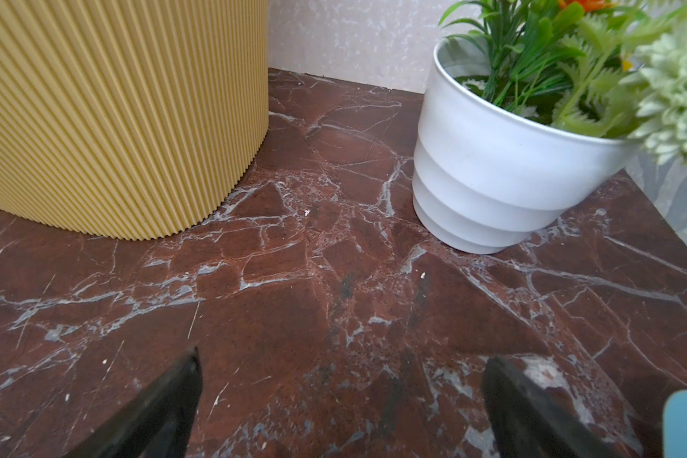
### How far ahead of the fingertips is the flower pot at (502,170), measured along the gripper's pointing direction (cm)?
8.5 centimeters

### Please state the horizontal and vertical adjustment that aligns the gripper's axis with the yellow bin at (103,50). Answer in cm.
Left: 9.6 centimeters; up: 8.8 centimeters

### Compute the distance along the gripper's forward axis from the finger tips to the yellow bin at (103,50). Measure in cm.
7.4 centimeters

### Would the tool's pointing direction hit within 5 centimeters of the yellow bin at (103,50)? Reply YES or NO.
NO

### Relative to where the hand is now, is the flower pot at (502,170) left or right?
Right

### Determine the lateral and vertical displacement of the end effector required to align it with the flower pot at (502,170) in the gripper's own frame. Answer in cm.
Right: 9.2 centimeters; up: 3.3 centimeters

